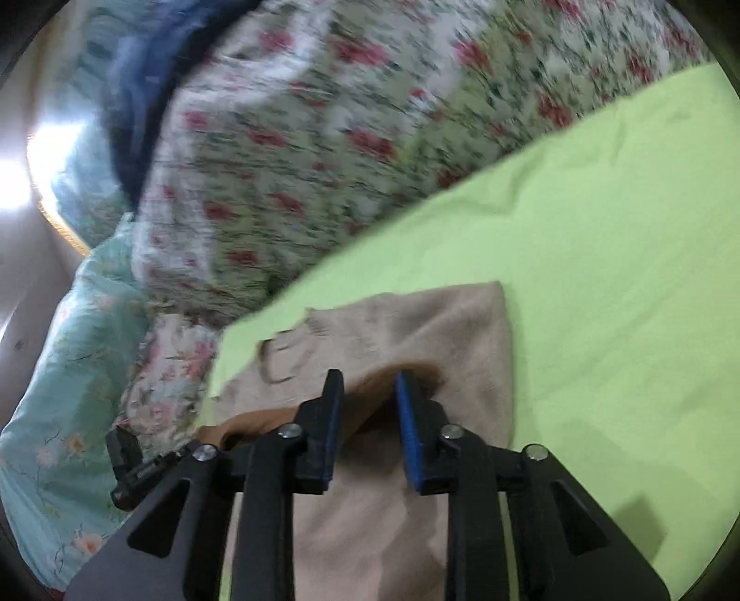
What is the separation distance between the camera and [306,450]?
7.5cm

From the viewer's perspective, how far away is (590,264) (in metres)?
0.145

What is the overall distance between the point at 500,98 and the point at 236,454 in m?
0.335

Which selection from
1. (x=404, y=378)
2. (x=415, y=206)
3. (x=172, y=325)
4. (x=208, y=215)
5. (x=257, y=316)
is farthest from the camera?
(x=172, y=325)

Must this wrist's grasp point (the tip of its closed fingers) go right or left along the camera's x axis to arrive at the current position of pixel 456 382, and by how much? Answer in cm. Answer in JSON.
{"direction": "right", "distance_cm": 5.6}

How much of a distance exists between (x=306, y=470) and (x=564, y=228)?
221 millimetres

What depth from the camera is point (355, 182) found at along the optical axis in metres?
0.310

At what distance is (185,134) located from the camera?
0.887 ft

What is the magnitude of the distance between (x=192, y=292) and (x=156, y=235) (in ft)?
0.562

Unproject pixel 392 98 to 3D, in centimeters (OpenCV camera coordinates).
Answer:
(2.6, -20.3, 22.6)

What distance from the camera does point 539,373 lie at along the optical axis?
0.477ft

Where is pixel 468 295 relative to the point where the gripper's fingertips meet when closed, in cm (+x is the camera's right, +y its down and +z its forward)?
(7.3, -4.4, 6.7)

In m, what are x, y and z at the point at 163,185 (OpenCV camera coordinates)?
(-0.324, -0.192, 0.342)

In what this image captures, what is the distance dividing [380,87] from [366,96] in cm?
1.8

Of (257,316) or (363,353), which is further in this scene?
(257,316)

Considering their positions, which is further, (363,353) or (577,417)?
(363,353)

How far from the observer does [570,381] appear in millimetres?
128

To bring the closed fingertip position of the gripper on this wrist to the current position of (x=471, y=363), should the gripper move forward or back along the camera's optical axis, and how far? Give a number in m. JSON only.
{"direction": "forward", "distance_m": 0.045}

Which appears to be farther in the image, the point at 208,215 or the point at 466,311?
the point at 208,215

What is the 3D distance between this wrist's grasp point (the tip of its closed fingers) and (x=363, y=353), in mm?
117

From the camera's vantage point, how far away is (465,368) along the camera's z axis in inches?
6.84

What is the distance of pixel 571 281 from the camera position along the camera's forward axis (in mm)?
153

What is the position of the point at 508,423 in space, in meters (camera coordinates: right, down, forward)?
(0.083, 0.069, 0.141)

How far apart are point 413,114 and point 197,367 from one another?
653 millimetres

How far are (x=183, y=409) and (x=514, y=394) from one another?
0.692 m

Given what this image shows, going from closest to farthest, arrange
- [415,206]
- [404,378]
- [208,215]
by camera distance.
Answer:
[404,378] → [415,206] → [208,215]

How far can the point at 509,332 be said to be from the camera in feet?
0.564
